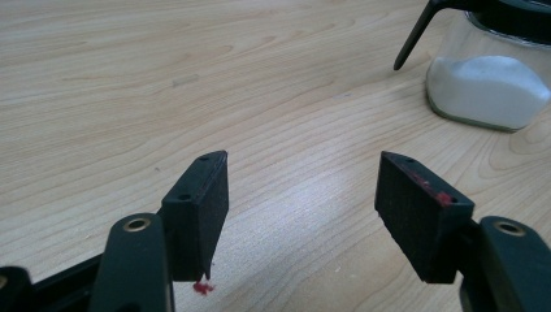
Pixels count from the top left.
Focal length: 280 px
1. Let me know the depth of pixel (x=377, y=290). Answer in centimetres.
roughly 12.5 cm
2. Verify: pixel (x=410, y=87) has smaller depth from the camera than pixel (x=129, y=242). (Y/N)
N
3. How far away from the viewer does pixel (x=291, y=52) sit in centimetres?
roughly 27.2 cm
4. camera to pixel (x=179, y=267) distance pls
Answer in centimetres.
roughly 7.2 cm
